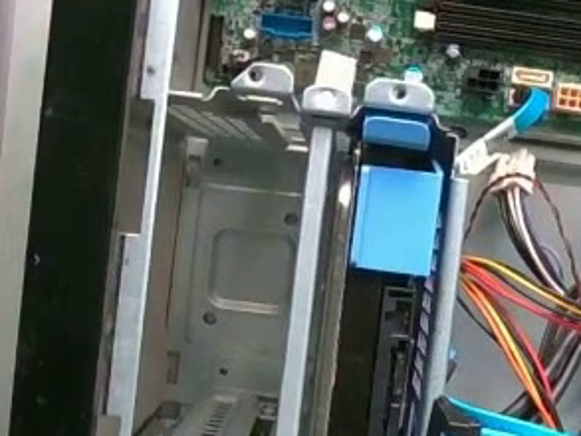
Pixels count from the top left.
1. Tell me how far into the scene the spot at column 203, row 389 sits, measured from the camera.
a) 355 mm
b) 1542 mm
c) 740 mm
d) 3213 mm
a) 355 mm
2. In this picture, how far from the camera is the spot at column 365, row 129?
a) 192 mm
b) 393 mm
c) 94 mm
a) 192 mm
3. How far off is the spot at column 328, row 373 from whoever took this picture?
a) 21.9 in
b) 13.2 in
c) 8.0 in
c) 8.0 in
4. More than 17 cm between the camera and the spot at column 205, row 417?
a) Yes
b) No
a) Yes
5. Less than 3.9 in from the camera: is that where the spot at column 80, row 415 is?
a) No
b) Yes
a) No
